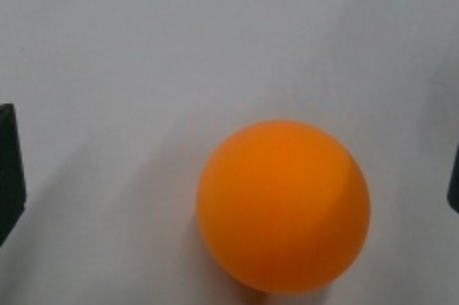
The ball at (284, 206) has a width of 3.8 centimetres.
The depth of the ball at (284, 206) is 8.7 centimetres.
